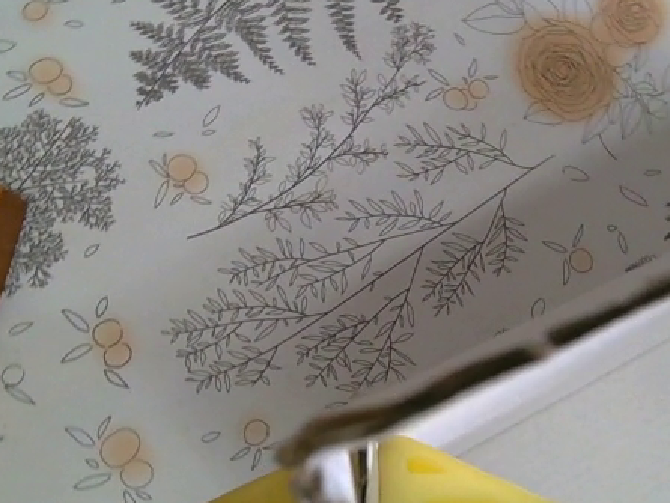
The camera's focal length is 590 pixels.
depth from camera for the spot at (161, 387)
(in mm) ~195 mm
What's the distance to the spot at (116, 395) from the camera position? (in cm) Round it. ~19 cm
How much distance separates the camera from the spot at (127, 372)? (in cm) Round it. ~20 cm
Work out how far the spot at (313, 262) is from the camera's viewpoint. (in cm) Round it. ~21 cm
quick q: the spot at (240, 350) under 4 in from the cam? No
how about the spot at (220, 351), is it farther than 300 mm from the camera No
